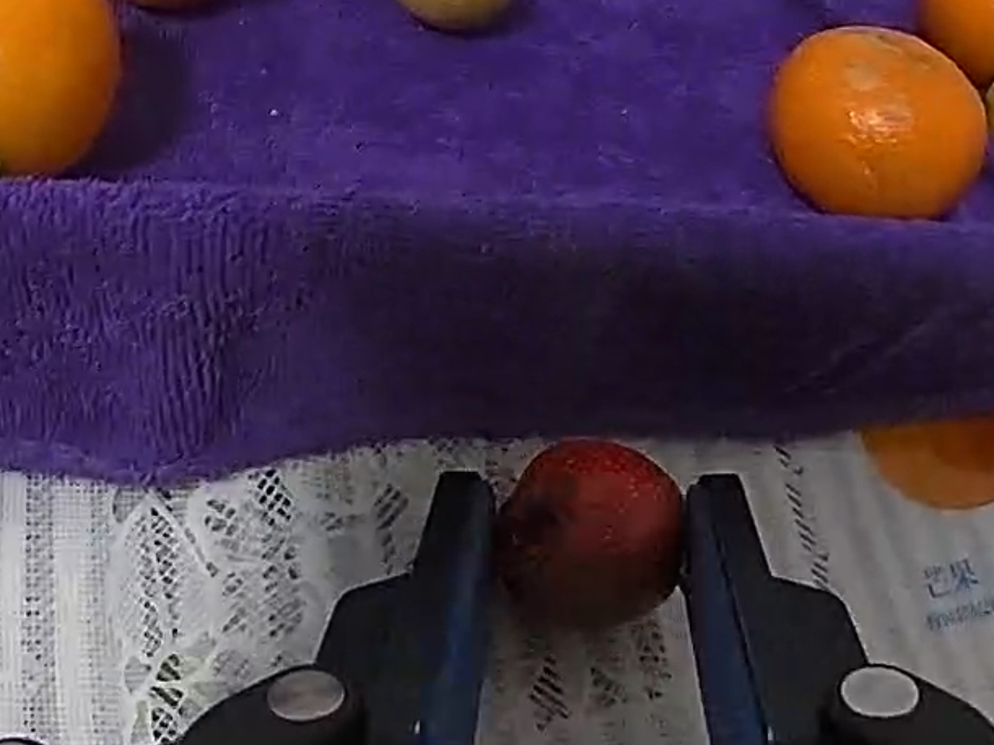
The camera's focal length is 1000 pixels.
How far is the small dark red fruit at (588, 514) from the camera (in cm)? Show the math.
Physical size ≈ 2.3 cm
Edges: (588, 440), (588, 628)
Apparent size = 628 - 440 = 188 px
Distance = focal length · physical size / apparent size = 1000 · 2.3 / 188 = 12.2 cm
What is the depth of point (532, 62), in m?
0.19
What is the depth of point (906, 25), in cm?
24.5
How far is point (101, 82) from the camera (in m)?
0.13
